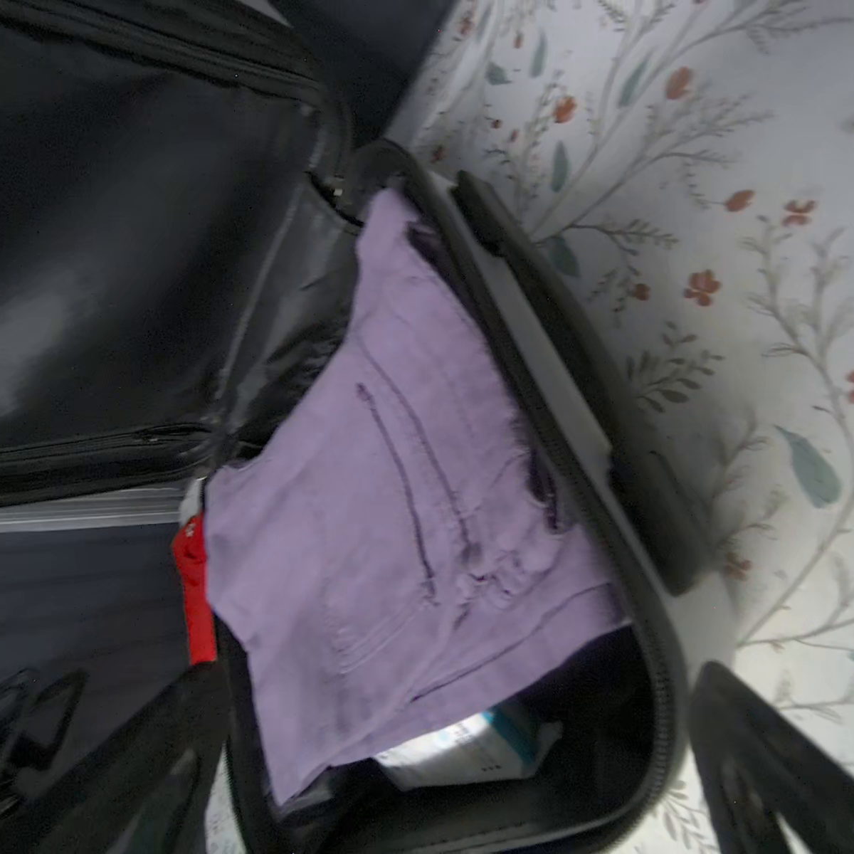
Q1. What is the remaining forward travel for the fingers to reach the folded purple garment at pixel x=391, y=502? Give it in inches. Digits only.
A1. 6.5

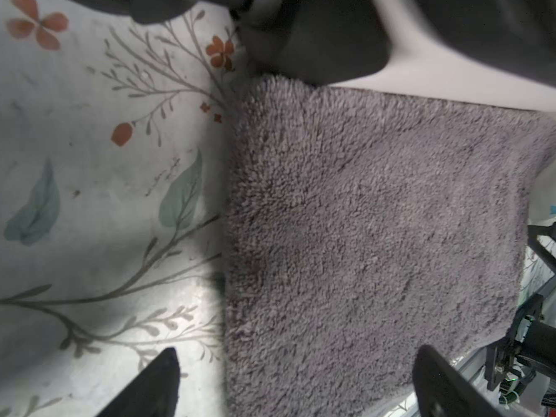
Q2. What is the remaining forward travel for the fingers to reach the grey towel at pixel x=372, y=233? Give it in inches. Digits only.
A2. 2.5

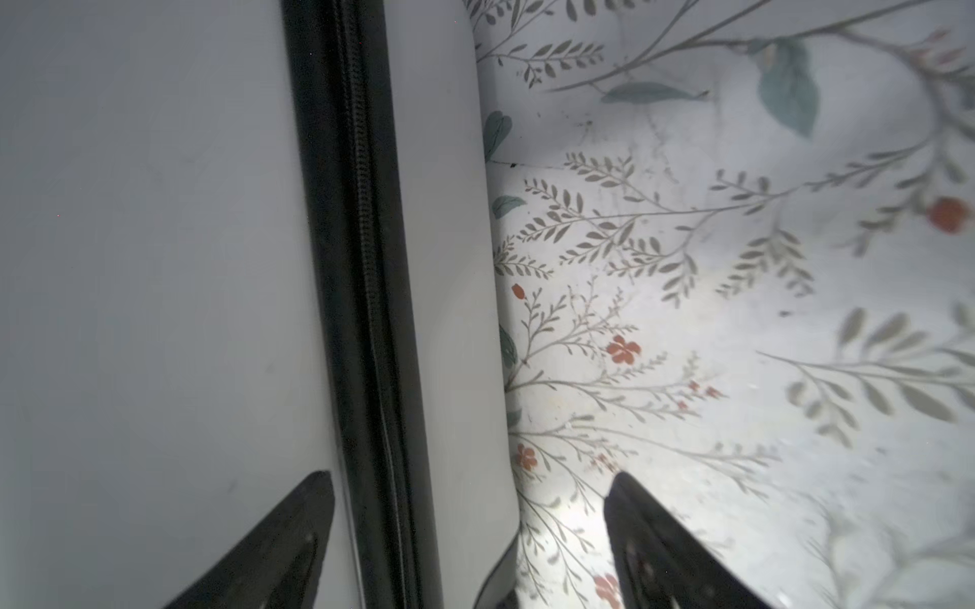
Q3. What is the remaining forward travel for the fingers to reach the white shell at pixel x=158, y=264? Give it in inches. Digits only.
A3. 0.7

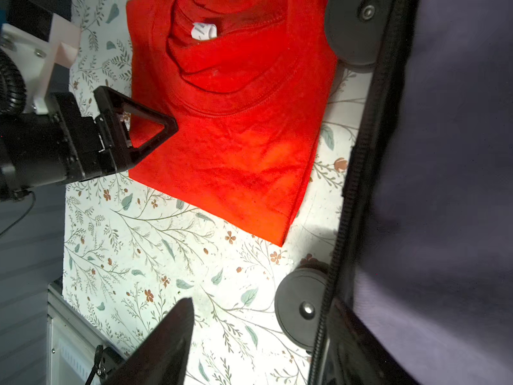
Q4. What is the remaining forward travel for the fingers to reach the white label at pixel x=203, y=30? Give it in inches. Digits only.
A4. 7.1

